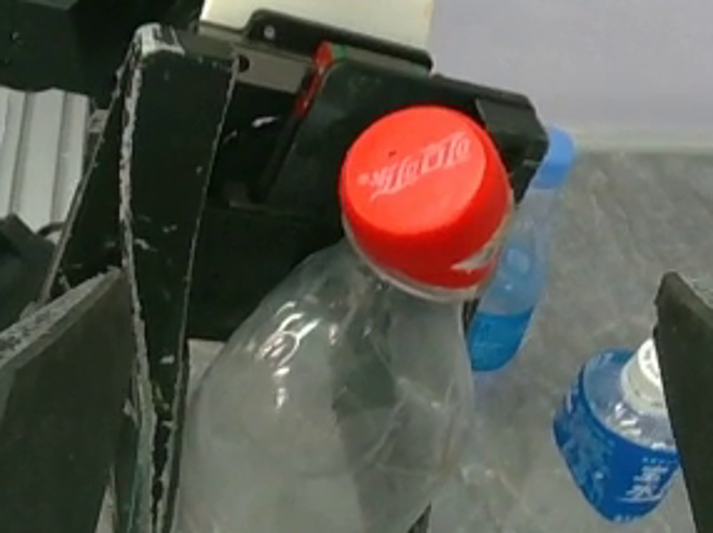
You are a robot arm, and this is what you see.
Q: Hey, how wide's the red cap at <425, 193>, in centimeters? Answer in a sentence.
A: The span of the red cap at <425, 193> from edge to edge is 3 cm.
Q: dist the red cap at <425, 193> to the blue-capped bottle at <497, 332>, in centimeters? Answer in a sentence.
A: The distance of the red cap at <425, 193> from the blue-capped bottle at <497, 332> is about 45 cm.
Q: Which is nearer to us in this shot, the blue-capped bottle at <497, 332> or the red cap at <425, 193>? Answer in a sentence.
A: In the depth comparison of the blue-capped bottle at <497, 332> and the red cap at <425, 193>, the closer one is the red cap.
